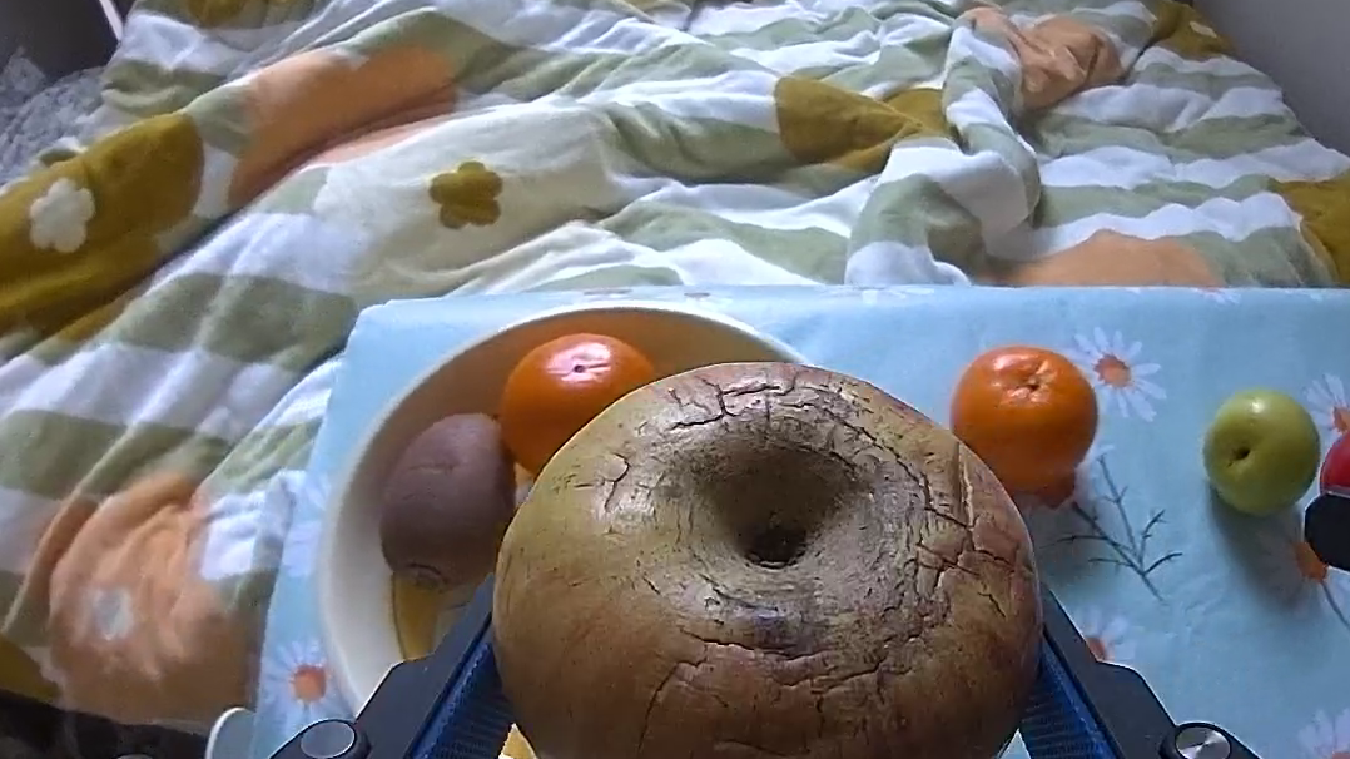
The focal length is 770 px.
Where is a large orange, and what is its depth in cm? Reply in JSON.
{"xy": [569, 381], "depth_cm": 25.2}
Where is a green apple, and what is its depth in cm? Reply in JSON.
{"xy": [1257, 442], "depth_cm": 26.5}
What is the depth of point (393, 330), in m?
0.337
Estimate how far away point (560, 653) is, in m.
0.077
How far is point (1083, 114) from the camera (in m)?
0.835
